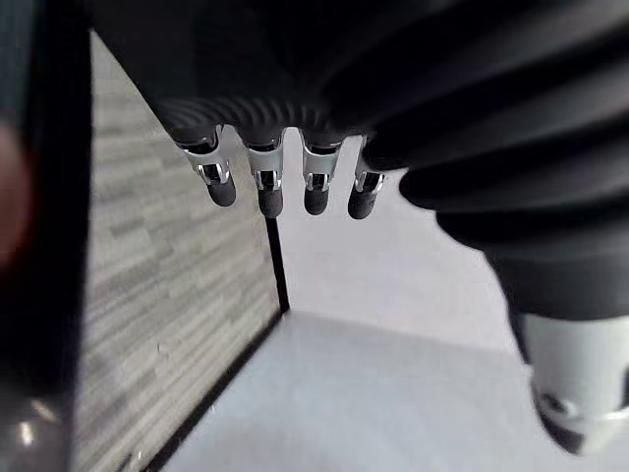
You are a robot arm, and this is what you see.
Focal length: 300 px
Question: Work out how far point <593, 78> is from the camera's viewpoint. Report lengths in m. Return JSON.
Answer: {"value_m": 0.049}

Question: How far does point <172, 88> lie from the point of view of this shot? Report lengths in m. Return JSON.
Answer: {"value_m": 0.080}

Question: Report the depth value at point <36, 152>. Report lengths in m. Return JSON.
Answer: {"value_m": 0.181}

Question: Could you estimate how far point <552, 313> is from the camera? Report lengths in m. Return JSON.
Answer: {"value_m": 0.099}

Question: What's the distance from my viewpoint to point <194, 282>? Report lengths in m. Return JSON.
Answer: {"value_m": 0.820}

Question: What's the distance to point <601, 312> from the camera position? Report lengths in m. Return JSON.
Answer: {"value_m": 0.090}

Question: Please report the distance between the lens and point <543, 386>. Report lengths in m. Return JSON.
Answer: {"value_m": 0.121}

